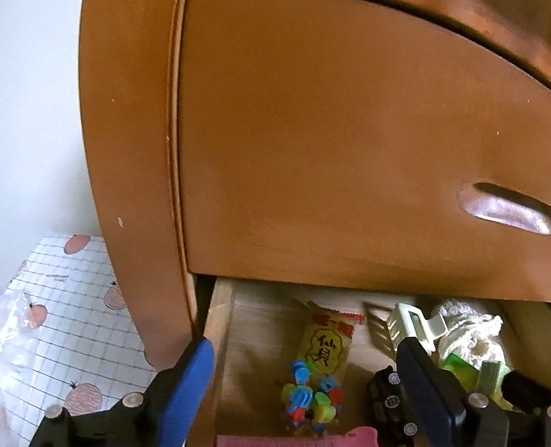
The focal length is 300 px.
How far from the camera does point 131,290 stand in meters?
0.168

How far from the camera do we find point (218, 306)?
19.6 cm

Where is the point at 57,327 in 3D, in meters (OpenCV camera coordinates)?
(-0.392, 0.163, 0.395)

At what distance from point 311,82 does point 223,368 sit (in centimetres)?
20.4

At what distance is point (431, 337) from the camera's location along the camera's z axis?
9.16 inches

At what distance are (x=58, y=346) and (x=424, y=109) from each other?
0.558 metres

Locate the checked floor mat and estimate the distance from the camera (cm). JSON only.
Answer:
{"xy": [64, 299], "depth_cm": 44.6}

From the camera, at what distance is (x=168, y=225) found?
0.141m

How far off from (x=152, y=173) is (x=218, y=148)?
0.032 m

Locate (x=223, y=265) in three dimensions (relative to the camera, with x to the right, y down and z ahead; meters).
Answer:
(-0.029, 0.023, 0.162)

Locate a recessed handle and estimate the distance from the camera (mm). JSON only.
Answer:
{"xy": [512, 215], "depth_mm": 133}

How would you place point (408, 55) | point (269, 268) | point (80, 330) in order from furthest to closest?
point (80, 330) → point (269, 268) → point (408, 55)

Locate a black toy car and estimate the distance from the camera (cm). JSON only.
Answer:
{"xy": [389, 407], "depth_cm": 17.0}

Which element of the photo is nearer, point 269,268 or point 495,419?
point 495,419

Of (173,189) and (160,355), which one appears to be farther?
(160,355)

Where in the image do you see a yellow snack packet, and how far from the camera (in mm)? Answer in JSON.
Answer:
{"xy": [329, 349], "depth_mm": 212}

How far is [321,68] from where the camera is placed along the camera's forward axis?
0.102 m

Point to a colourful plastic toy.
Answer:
(306, 397)

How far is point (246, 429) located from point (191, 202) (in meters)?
0.160

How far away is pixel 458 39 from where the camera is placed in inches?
3.41

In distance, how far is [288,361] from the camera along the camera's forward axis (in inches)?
8.84

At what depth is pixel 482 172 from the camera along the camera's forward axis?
0.397 ft
